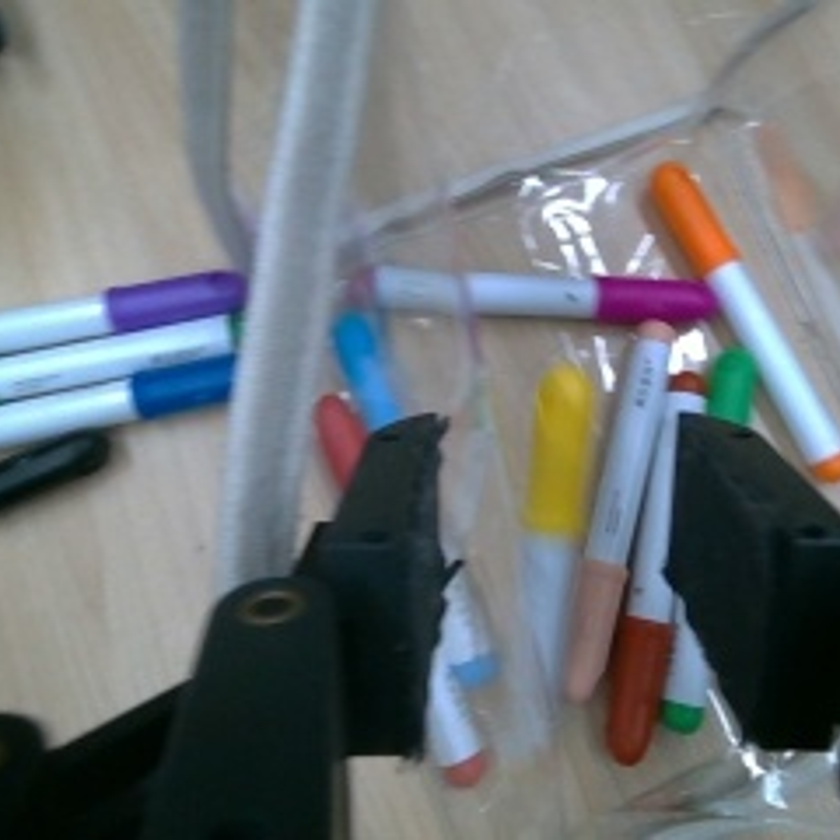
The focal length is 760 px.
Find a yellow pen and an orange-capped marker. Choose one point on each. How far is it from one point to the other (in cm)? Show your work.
Yellow pen: pixel (568, 393), depth ≈ 27.6 cm
Orange-capped marker: pixel (687, 211), depth ≈ 28.5 cm
Offset in the image plane ≈ 8.2 cm
Depth offset = 28.5 − 27.6 = 0.9 cm
Straight-line distance = √(offset in the image plane² + depth offset²) = √(8.2² + 0.9²) = 8.2 cm
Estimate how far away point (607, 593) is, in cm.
26.3
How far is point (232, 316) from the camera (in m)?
0.264
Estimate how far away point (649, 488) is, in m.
0.267
